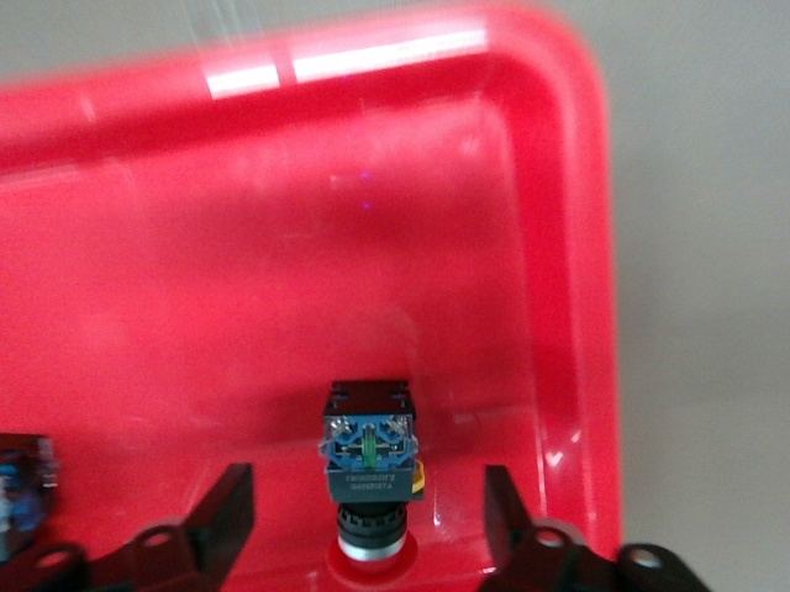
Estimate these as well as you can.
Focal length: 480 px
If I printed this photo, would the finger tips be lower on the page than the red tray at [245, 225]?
yes
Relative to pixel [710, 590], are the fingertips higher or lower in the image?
higher
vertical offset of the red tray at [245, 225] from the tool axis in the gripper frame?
up by 0.089 metres
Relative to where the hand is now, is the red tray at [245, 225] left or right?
left
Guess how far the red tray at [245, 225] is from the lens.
0.182 metres
